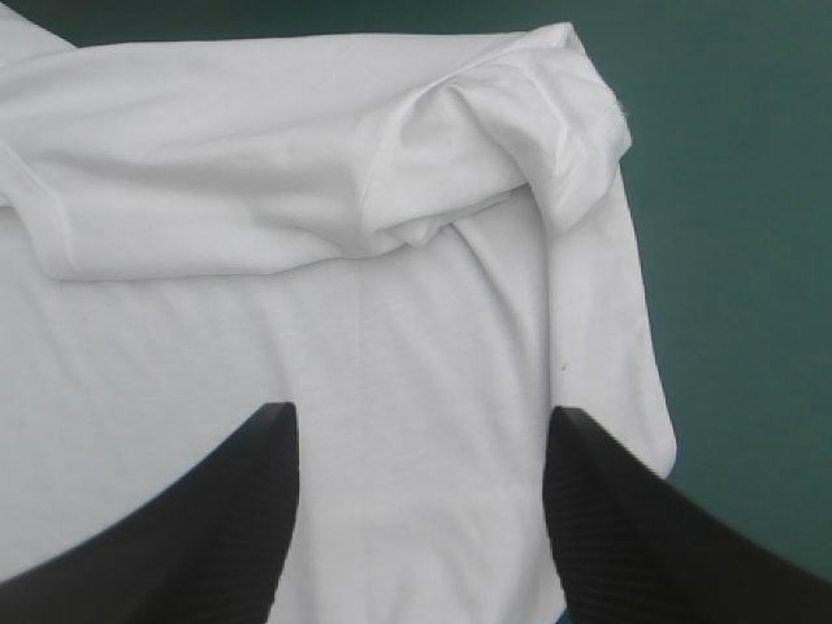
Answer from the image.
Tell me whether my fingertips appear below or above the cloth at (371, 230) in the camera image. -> The fingertips appear below the cloth at (371, 230) in the camera image.
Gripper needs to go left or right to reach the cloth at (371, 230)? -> It's left for the cloth at (371, 230).
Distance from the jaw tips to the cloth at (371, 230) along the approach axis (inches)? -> 7.3 in or so.
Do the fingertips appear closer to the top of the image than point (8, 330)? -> No.
